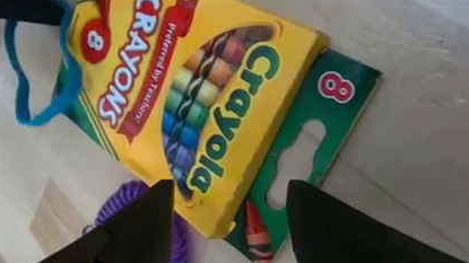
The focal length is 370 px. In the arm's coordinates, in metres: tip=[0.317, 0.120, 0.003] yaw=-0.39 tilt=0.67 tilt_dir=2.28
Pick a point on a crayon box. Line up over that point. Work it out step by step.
Crayon box: pixel (193, 61)
Going straight down, the gripper lands at: (237, 190)
Gap right in the image ≈ -0.016 m
Gap up in the image ≈ 0.040 m
Image right, in the arm's axes = (cos(yaw), sin(yaw)) = (cos(-0.39), sin(-0.39)) = (0.925, -0.380)
Image up, in the arm's axes = (-sin(yaw), cos(yaw)) = (0.380, 0.925)
Move = gap right × image right + gap up × image up = -0.016 × (0.925, -0.380) + 0.040 × (0.380, 0.925) = (0.000, 0.043) m
Goal = tip + move = (0.317, 0.120) + (0.000, 0.043) = (0.317, 0.163) m
Distance to move = √(0.000² + 0.043²) = 0.043 m
Already lined up (within 0.02 m)? 0.043 ≥ 0.02, so no
